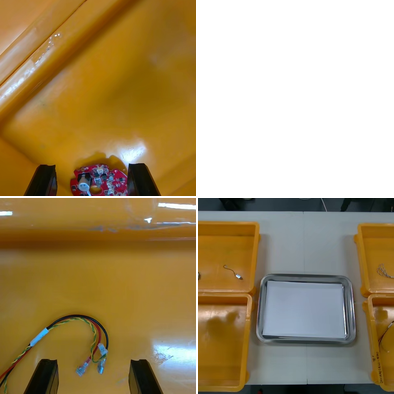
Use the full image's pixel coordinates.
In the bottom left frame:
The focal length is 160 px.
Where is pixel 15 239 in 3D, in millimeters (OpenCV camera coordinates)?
(-66, -45, 124)

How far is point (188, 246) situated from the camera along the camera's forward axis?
0.125 meters

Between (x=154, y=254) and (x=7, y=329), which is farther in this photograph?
(x=7, y=329)

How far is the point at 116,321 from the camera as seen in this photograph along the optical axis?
146 mm

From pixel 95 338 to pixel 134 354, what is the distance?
0.041m

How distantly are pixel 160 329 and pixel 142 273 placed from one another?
5.5 centimetres

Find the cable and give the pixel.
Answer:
(75, 315)

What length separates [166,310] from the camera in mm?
142

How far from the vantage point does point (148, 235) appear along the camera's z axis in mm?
122

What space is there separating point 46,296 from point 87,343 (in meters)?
0.058

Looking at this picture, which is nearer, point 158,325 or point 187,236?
point 187,236

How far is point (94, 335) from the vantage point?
14.9cm

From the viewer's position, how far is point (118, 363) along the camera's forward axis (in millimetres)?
160

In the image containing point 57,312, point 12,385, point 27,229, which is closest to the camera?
point 27,229

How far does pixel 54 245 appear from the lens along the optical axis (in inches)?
4.92

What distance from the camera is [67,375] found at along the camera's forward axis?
0.542 feet

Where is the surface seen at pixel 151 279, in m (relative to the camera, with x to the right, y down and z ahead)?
(0.045, -0.013, 0.134)

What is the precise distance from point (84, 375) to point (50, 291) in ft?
0.301
